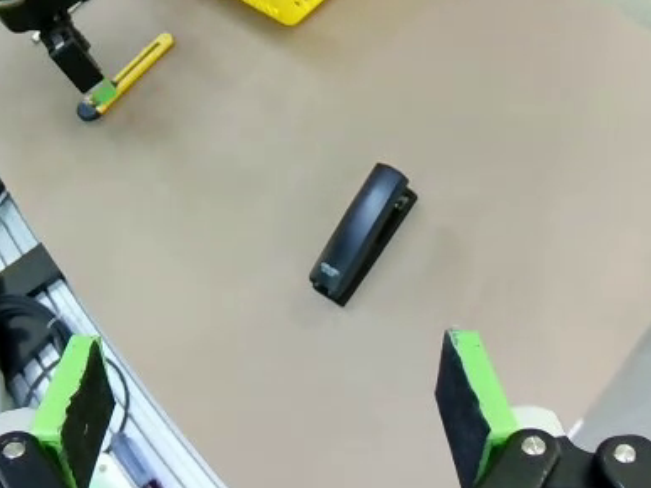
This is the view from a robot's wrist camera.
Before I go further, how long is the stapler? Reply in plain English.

Taking its longest dimension, the stapler measures about 117mm.

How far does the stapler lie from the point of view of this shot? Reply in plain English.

The distance between the lens and the stapler is 480mm.

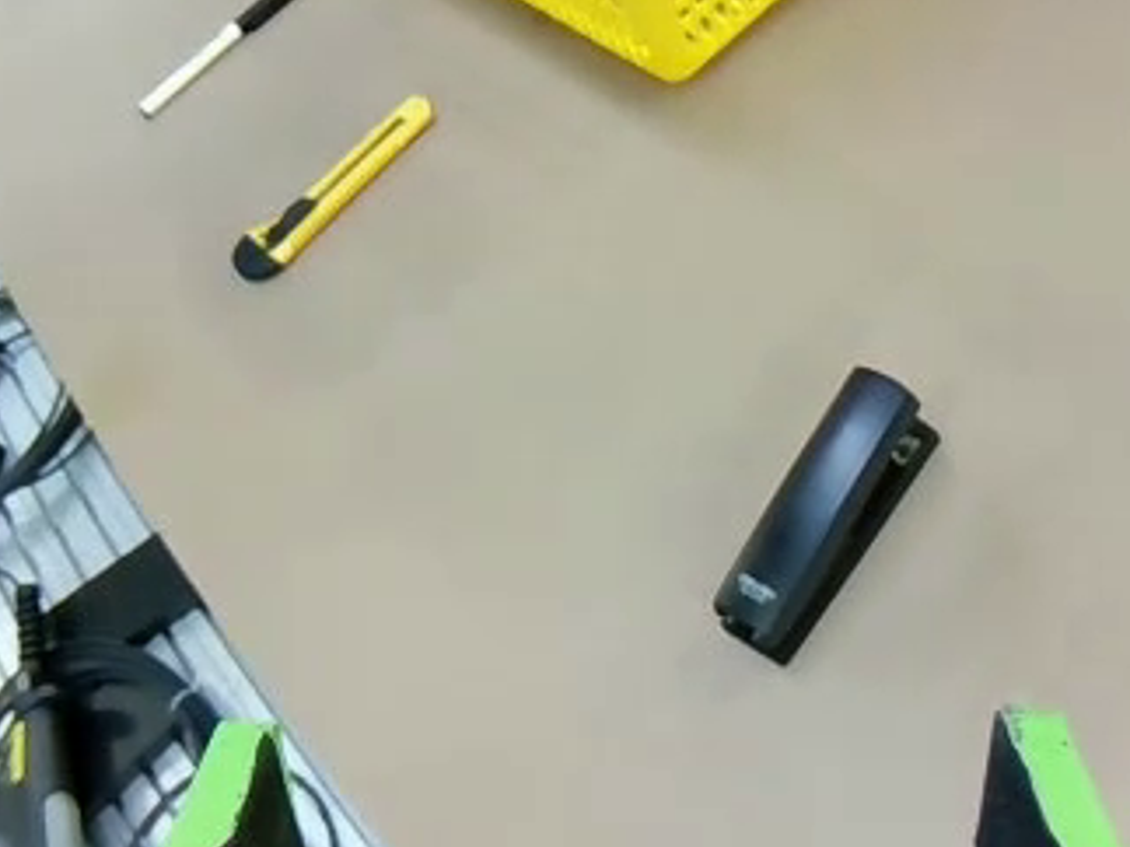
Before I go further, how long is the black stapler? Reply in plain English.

Taking its longest dimension, the black stapler measures about 117mm.

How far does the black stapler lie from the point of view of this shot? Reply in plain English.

The distance between the lens and the black stapler is 481mm.

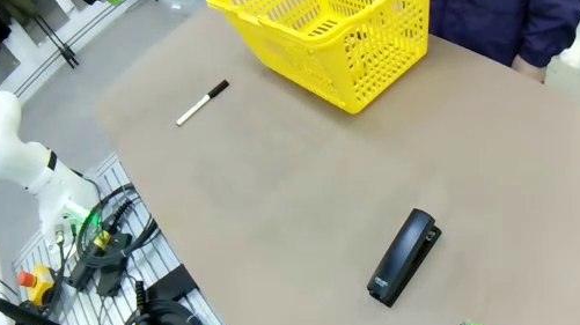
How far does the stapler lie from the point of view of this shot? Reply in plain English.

The distance between the lens and the stapler is 480mm.

